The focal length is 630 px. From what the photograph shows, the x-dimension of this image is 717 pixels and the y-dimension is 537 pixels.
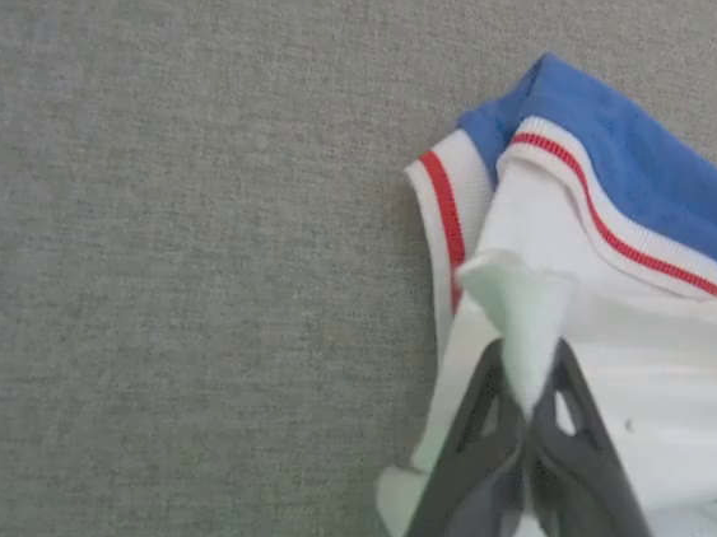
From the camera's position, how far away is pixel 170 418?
13.7 cm

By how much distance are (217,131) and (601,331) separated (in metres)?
0.103

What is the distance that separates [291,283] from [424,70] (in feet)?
0.235

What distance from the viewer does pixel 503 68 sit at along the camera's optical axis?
0.179 m

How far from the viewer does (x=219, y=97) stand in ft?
0.543

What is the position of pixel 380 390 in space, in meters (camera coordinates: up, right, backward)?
(-0.027, 0.005, -0.142)

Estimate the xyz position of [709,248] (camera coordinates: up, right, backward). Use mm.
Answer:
(6, 98, -160)

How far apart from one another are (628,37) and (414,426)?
14.3 centimetres

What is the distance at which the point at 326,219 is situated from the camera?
15.6 cm

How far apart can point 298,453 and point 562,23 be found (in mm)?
148

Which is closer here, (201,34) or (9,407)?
(9,407)

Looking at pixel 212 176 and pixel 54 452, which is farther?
pixel 212 176

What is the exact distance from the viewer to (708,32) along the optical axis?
0.655 ft

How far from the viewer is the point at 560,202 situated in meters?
0.153

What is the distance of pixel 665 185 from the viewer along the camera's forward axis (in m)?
0.166

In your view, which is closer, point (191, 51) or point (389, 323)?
point (389, 323)

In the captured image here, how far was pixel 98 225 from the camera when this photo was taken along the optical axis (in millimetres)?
150
